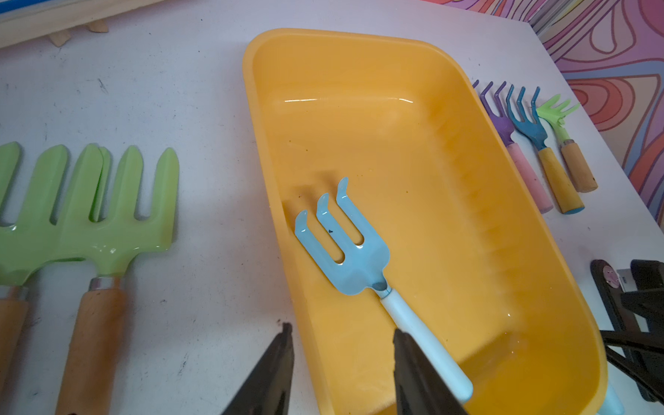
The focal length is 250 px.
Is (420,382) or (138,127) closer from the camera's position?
(420,382)

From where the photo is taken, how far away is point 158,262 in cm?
19.8

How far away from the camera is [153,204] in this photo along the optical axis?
0.673ft

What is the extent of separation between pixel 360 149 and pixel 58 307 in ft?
0.900

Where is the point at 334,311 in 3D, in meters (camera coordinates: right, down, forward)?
(0.003, 0.085, 0.218)

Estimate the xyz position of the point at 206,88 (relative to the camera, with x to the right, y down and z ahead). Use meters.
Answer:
(-0.128, -0.114, 0.260)

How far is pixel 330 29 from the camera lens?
1.172ft

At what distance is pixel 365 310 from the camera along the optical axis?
22.6 cm

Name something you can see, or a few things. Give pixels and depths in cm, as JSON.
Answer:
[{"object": "light blue hand rake", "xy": [346, 249], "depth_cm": 23.8}, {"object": "yellow storage box", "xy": [369, 141], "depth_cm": 29.5}]

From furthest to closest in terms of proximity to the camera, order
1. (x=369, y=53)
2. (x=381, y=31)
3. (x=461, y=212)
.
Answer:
(x=381, y=31) → (x=461, y=212) → (x=369, y=53)

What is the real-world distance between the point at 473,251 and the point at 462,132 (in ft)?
0.437

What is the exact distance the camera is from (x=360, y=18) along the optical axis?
38.9cm

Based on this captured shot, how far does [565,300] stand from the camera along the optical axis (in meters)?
0.222

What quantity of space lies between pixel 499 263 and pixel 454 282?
0.056m

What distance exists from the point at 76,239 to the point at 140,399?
111mm

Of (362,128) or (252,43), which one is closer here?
(252,43)

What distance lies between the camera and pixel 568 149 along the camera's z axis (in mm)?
416

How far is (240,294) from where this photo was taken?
0.205 m
